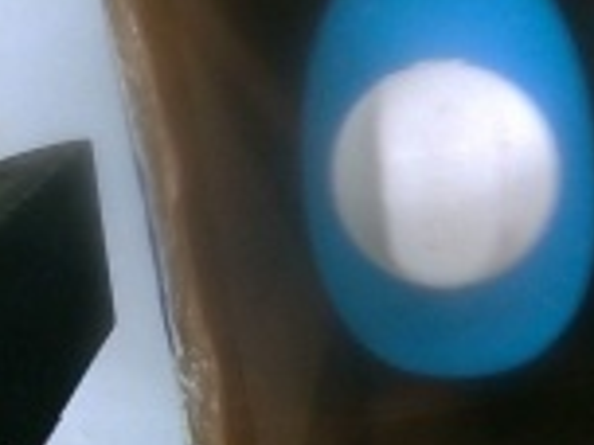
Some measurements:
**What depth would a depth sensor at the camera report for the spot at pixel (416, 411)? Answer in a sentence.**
The spot at pixel (416, 411) sits about 297 mm away.

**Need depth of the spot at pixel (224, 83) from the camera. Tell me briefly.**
212 mm.

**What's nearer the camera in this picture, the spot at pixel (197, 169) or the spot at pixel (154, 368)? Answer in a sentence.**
It's the spot at pixel (197, 169).

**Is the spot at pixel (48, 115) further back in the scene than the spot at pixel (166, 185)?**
Yes.

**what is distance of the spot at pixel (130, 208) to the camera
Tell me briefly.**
Depth: 348 mm.

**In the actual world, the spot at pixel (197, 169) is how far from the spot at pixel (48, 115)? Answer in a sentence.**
It's about 199 mm.

